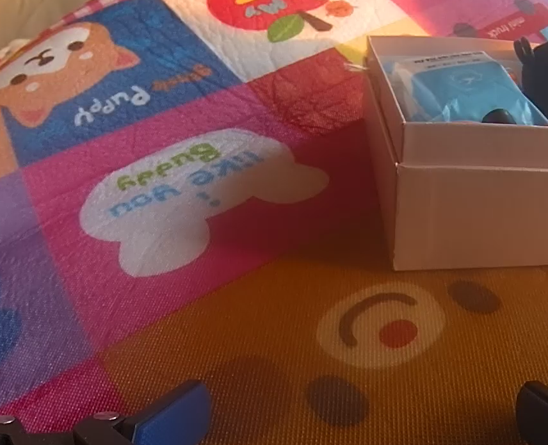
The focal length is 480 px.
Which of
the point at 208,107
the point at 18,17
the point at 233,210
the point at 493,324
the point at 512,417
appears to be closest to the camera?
the point at 512,417

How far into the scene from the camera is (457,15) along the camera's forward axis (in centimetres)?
45.0

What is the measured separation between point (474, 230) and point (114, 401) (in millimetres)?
156

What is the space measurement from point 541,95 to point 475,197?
0.453ft

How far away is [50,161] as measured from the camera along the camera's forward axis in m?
0.319

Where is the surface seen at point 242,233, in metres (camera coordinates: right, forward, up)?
(-0.016, 0.244, -0.005)

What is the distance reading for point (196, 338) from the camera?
184 mm

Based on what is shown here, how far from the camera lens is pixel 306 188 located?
10.92 inches

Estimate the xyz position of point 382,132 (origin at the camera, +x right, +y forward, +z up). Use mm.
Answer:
(52, 227, 45)

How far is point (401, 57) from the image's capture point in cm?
32.5

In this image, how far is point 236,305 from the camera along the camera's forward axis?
0.648ft

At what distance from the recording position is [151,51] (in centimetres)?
41.0

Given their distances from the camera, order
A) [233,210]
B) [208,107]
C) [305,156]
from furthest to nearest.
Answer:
[208,107]
[305,156]
[233,210]

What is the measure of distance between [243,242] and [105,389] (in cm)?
10.0

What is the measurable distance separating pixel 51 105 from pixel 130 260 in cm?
20.0

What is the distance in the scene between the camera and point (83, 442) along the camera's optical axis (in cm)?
8.3

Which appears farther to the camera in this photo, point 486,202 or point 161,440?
point 486,202

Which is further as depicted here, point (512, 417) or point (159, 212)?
point (159, 212)

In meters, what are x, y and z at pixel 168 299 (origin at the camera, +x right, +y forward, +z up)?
(-0.047, 0.206, -0.033)

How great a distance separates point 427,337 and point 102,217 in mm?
201

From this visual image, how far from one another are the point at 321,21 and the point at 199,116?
168mm

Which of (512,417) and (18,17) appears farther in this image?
(18,17)

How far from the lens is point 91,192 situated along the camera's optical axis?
305mm
